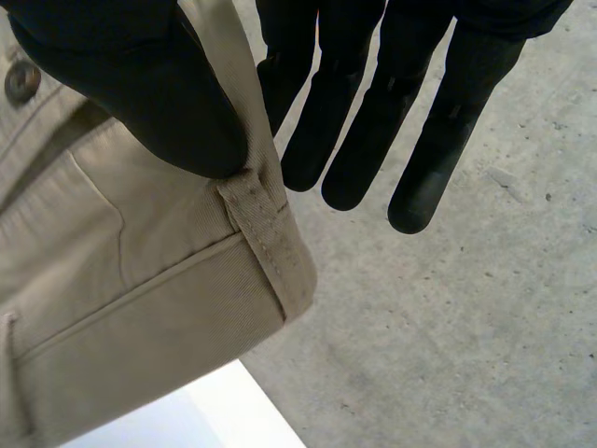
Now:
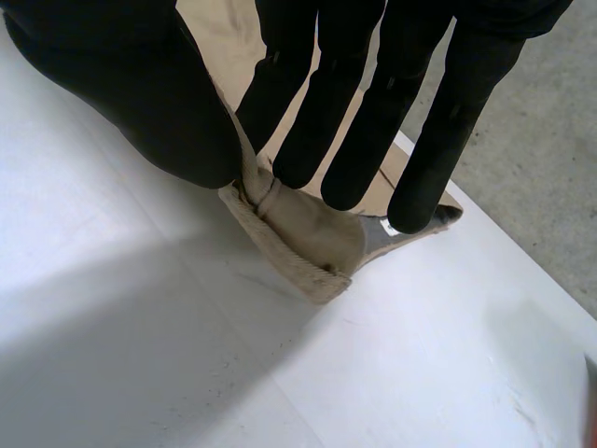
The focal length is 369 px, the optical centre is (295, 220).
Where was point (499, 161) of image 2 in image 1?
[278, 354]
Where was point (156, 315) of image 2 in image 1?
out of view
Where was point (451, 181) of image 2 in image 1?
[243, 366]
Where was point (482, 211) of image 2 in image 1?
[266, 396]
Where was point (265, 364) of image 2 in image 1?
out of view
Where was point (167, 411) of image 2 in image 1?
out of view
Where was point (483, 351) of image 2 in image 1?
out of view
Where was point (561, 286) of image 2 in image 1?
out of view
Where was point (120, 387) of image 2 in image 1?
out of view
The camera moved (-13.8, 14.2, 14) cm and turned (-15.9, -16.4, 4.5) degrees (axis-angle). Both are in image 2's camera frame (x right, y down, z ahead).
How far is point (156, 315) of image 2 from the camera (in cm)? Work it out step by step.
Match in image 1: out of view, so can't triangulate
Estimated depth ~ 15.8 cm
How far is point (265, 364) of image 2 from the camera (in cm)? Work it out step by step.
Match in image 1: out of view, so can't triangulate
Estimated depth ~ 17.2 cm
